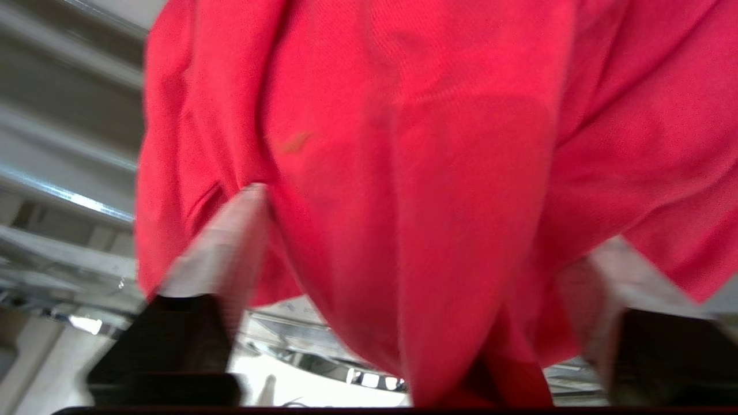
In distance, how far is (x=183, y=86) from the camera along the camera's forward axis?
0.351ft

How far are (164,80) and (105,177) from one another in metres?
0.087

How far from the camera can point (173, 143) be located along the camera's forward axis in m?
0.114

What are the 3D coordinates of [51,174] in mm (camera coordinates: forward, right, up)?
(161, -138, 13)

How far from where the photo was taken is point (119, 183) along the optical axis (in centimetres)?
16.7

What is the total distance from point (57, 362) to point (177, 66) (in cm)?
174.8

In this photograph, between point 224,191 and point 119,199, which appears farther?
point 119,199

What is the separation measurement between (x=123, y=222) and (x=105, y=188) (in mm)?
17

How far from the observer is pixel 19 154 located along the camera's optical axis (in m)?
0.155

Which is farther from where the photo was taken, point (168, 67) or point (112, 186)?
point (112, 186)

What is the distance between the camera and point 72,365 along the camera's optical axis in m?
1.351

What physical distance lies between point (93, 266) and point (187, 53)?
0.226m

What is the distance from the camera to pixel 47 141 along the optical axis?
6.00 inches

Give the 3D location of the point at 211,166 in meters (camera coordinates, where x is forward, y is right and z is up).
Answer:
(0.112, -0.047, 0.012)

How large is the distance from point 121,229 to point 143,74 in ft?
0.303

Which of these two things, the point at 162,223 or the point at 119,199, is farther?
the point at 119,199

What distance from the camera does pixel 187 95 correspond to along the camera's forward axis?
10.7 centimetres

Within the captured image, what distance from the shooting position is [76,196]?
16.6cm

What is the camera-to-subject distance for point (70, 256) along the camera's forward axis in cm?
24.7

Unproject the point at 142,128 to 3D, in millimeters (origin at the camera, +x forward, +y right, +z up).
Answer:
(141, -86, 29)
